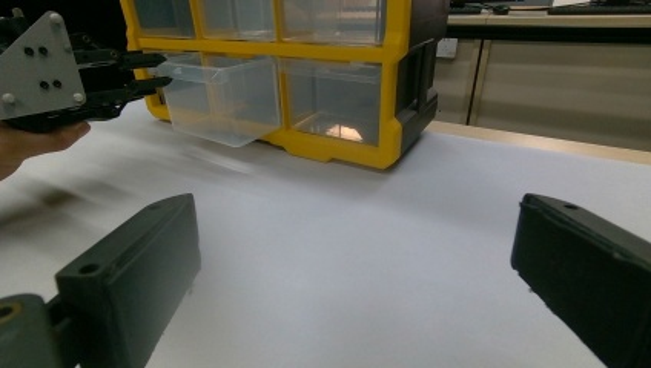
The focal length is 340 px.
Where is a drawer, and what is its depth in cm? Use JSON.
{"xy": [223, 98], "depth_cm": 30.8}
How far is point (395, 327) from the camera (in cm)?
18.6
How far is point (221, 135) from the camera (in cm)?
32.8
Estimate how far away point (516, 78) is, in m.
1.179
